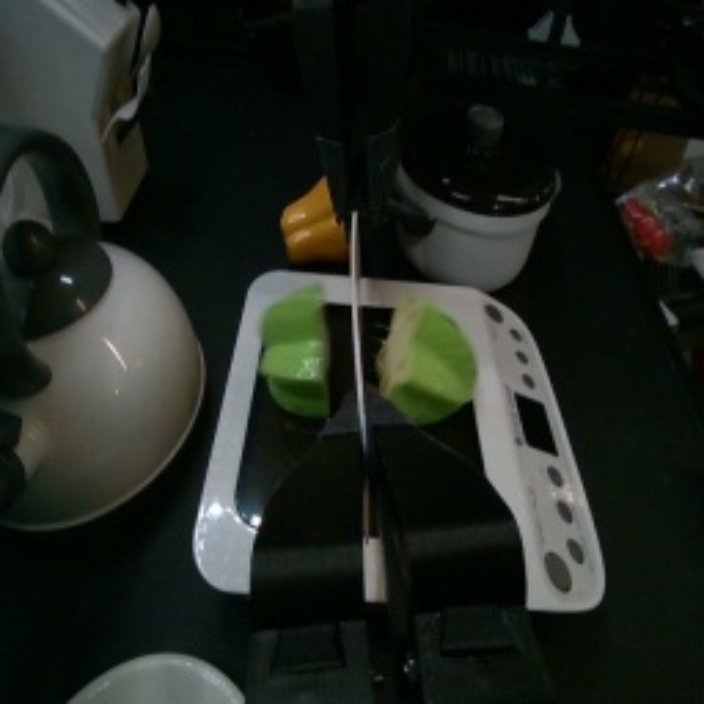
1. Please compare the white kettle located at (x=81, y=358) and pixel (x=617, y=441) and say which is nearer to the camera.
white kettle located at (x=81, y=358)
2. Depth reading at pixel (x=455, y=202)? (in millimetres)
306
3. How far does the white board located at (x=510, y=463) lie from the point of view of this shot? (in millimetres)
214
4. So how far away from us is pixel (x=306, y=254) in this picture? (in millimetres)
346
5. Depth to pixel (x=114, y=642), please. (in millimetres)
197
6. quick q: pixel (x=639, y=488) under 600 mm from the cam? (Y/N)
Y.
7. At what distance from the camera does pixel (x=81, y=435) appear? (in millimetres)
197
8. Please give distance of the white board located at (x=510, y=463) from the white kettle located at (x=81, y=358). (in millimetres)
208
